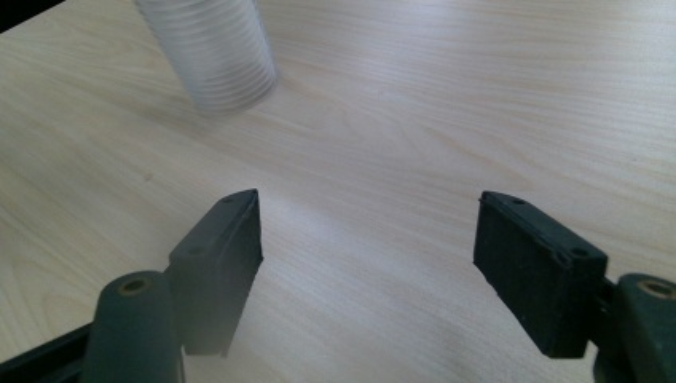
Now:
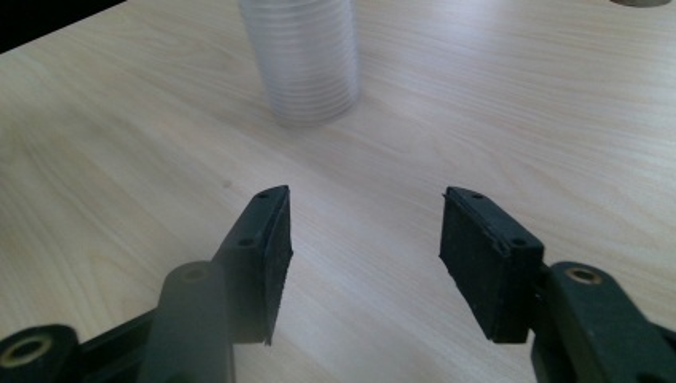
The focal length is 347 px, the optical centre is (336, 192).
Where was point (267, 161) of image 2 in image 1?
[188, 152]
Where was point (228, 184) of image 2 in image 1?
[151, 177]
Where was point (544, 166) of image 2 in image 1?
[443, 131]
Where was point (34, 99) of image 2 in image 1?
out of view
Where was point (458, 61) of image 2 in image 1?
[374, 40]
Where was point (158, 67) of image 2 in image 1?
[86, 71]
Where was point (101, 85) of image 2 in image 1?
[26, 93]
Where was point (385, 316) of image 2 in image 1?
[289, 282]
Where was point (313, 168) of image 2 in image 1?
[232, 154]
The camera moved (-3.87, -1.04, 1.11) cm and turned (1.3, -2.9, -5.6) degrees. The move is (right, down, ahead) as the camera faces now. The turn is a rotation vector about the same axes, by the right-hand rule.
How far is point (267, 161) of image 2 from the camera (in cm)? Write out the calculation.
Same point in image 1: (188, 152)
Lens distortion: small
With the camera's turn undone = (188, 152) rotated by (-1.3, 2.9, 5.6) degrees = (213, 148)
Parallax in x = 213 - 267 = -54 px
Pixels from centre = 213 - 336 = -123 px
Depth = (focal length * move right - pixels from centre * move ahead) / parallax = (347 * (-3.87) - (-123) * 1.11) / (-54) = (-1342.89 - (-136.53)) / (-54) = -1206.36 / (-54) = 22.3 cm
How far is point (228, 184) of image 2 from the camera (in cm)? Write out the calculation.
Same point in image 1: (151, 177)
Lens distortion: small
With the camera's turn undone = (151, 177) rotated by (-1.3, 2.9, 5.6) degrees = (175, 168)
Parallax in x = 175 - 228 = -53 px
Pixels from centre = 175 - 336 = -161 px
Depth = (focal length * move right - pixels from centre * move ahead) / parallax = (347 * (-3.87) - (-161) * 1.11) / (-53) = (-1342.89 - (-178.71)) / (-53) = -1164.18 / (-53) = 22.0 cm
